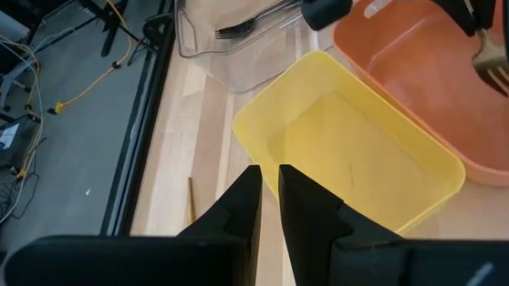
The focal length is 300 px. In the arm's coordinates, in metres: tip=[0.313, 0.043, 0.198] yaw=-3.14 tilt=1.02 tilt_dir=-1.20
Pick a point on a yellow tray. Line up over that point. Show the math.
Yellow tray: pixel (347, 144)
Going straight down, the gripper lands at: (370, 255)
Error right in the image ≈ 0.001 m
Error up in the image ≈ 0.111 m
Image right, in the arm's axes = (cos(yaw), sin(yaw)) = (cos(-3.14), sin(-3.14)) = (-1.000, -0.002)
Image up, in the arm's axes = (-sin(yaw), cos(yaw)) = (0.002, -1.000)
Move = error right × image right + error up × image up = 0.001 × (-1.000, -0.002) + 0.111 × (0.002, -1.000) = (-0.001, -0.111) m
New position = tip + move = (0.313, 0.043) + (-0.001, -0.111) = (0.312, -0.068) m
Distance to move = √((-0.001)² + (-0.111)²) = 0.111 m
Lined up before the move (within 0.02 m)? 0.111 ≥ 0.02, so no
